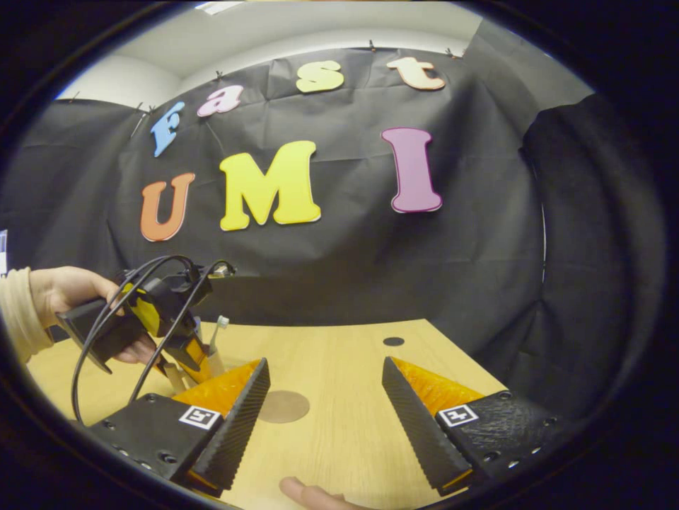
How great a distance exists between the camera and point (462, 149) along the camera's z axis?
60.4 cm

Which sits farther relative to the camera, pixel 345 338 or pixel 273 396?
pixel 345 338

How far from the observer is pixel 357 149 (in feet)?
2.138

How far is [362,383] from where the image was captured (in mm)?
353

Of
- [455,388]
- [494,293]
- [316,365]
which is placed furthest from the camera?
[494,293]

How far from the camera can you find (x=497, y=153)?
0.584m

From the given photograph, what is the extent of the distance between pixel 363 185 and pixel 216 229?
51.7 cm

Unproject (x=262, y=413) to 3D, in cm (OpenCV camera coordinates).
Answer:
(-11.8, 28.1, 25.5)

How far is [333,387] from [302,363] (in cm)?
12.0

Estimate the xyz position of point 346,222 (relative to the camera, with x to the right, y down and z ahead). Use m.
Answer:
(0.020, -0.108, 0.664)

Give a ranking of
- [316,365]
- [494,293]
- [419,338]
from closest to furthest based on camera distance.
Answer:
[316,365] < [419,338] < [494,293]

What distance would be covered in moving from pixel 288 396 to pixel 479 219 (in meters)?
0.737

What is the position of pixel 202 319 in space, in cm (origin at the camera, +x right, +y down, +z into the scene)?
(-51.3, 27.5, 70.4)

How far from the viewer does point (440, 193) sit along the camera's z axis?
62.6 centimetres

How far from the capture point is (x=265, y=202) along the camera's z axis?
689mm

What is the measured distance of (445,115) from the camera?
0.596 meters

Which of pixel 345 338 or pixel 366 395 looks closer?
pixel 366 395

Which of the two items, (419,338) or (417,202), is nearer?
(419,338)

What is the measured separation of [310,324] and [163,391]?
0.521 m

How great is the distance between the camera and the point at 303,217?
679 millimetres

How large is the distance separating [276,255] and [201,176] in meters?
0.476

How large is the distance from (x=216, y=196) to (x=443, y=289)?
848 millimetres

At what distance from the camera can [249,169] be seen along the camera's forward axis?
689mm
